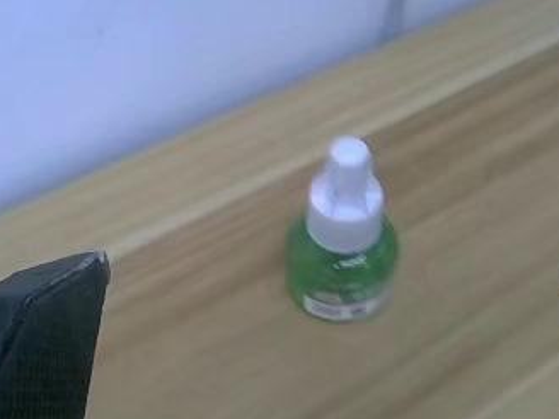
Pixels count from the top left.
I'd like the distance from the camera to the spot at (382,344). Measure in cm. 25.3 centimeters.
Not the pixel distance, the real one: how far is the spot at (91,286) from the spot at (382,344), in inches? 6.9 inches.
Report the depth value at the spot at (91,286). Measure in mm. 94 millimeters.
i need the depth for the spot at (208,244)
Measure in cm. 29.0 centimeters.
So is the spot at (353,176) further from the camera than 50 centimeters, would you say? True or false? False.
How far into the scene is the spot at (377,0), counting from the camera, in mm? 386 millimeters.
